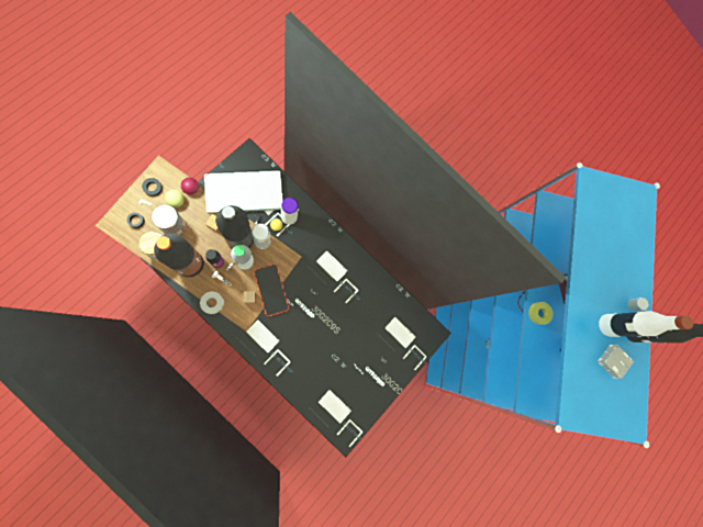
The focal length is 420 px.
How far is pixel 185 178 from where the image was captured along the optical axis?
4.445 ft

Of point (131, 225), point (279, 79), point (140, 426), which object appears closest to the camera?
point (140, 426)

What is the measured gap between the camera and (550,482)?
6.941ft

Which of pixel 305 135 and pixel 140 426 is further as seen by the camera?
pixel 305 135

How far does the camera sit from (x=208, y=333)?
198.0cm

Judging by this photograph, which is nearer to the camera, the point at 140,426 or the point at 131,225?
the point at 140,426

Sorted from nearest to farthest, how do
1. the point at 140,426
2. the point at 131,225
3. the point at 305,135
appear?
the point at 140,426 → the point at 131,225 → the point at 305,135

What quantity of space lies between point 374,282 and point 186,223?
25.59 inches

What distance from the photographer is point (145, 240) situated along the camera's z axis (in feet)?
4.09

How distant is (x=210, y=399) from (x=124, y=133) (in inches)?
53.38

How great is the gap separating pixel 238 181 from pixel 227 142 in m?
0.87

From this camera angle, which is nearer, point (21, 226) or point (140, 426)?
point (140, 426)

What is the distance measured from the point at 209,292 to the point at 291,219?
1.145 feet

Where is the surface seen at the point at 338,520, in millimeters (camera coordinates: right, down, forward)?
(-58, 1179, 1930)

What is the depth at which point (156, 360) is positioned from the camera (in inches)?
70.98

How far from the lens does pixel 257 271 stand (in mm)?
1376

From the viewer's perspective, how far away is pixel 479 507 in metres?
2.04

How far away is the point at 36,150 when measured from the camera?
1998 millimetres

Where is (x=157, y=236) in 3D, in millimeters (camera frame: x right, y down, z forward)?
(-577, -80, 1254)

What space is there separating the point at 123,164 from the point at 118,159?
34 mm

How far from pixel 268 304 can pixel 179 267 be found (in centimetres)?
31.0

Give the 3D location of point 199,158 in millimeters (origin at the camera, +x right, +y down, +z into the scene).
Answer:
(-763, -526, 2115)

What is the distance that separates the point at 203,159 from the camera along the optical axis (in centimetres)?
211.8
